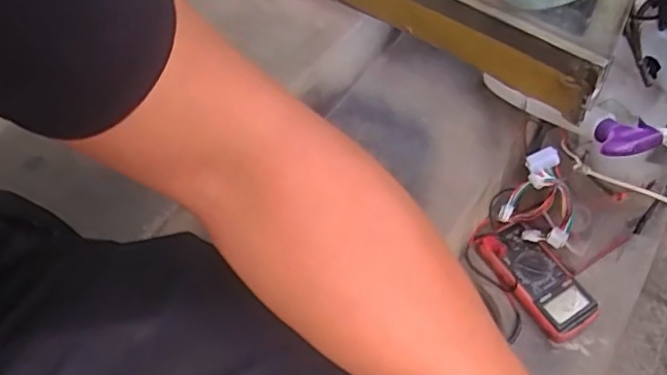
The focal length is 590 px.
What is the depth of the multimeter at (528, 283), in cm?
85.7
